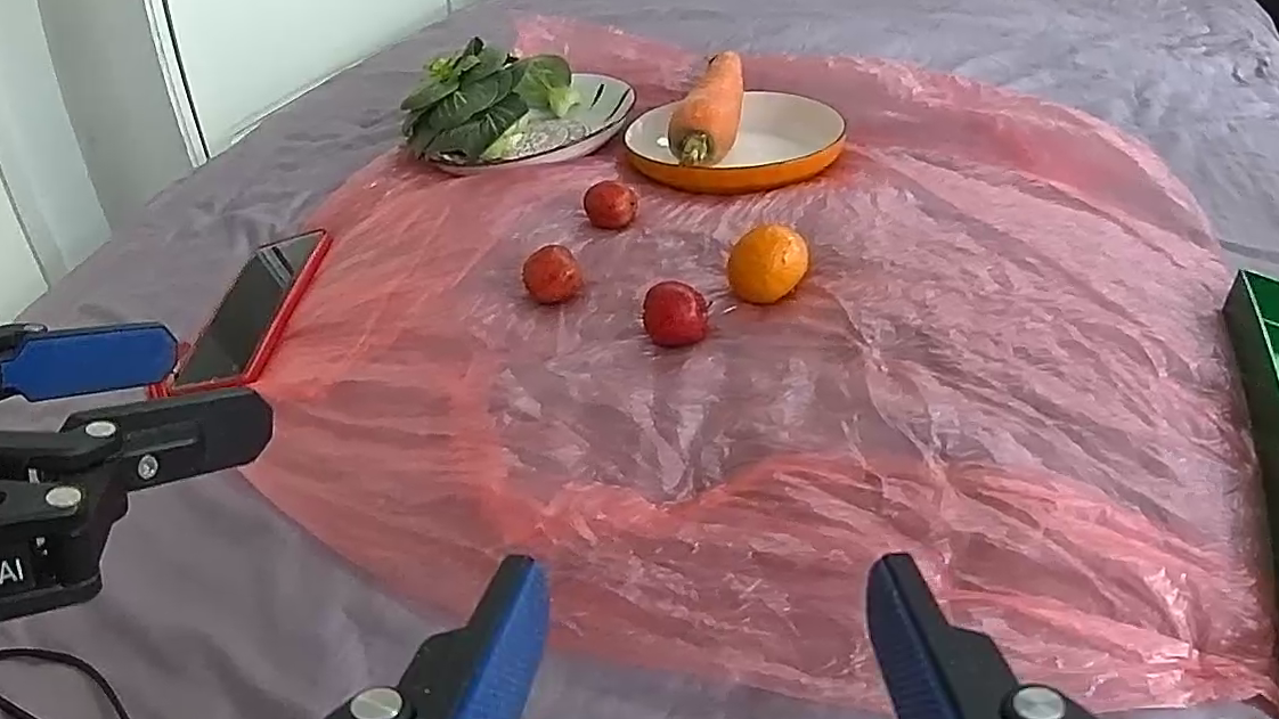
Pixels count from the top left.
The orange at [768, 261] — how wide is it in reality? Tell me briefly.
Maybe 0.046 m.
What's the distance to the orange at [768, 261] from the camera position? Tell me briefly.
Approximately 0.359 m.
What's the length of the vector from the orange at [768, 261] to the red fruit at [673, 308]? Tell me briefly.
Around 0.058 m.
